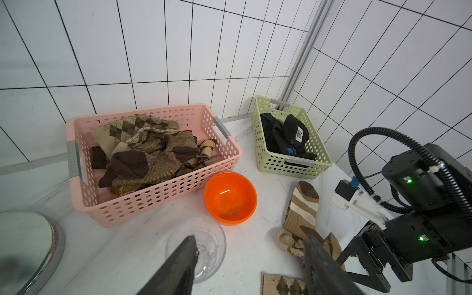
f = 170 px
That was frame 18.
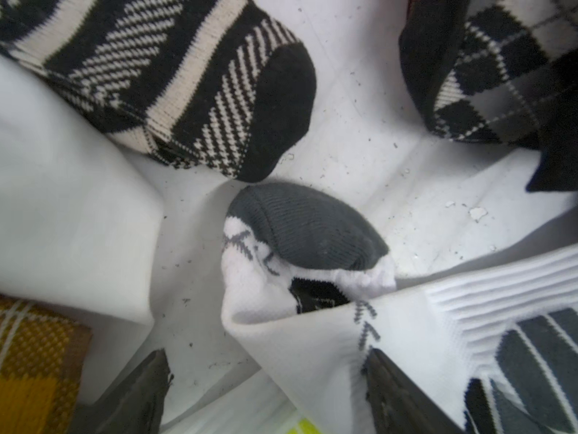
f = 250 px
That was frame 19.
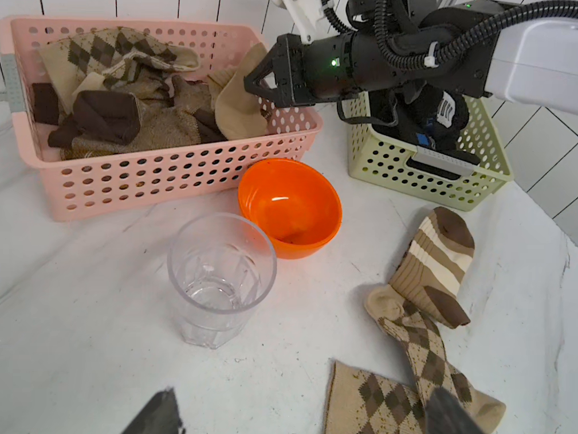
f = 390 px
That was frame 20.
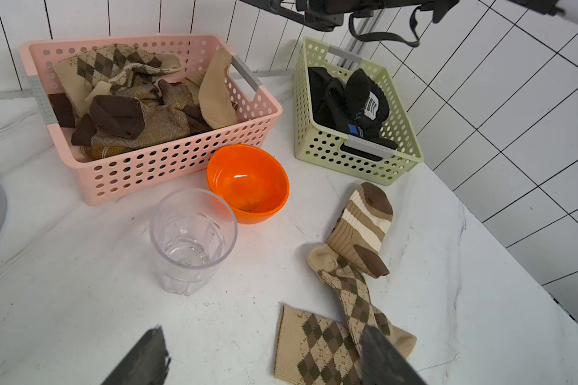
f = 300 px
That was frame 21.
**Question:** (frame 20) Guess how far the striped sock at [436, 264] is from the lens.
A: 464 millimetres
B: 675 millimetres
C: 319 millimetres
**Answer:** A: 464 millimetres

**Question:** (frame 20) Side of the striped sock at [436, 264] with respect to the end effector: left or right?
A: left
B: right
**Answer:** B: right

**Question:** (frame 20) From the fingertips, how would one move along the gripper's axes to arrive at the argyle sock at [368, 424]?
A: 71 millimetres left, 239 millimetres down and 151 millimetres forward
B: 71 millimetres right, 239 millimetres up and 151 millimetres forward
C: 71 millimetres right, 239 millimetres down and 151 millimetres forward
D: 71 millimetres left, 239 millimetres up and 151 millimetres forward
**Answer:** C: 71 millimetres right, 239 millimetres down and 151 millimetres forward

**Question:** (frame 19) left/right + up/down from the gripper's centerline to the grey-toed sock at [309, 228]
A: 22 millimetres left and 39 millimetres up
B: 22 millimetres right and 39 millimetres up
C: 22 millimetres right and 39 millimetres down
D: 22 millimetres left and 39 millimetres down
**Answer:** B: 22 millimetres right and 39 millimetres up

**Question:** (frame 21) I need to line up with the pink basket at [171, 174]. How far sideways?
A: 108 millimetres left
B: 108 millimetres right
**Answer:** A: 108 millimetres left

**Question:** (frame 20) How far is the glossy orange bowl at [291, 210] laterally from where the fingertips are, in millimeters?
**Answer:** 5 millimetres right

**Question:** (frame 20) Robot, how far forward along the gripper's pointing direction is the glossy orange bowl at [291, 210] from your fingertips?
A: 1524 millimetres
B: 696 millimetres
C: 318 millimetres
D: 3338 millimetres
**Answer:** C: 318 millimetres

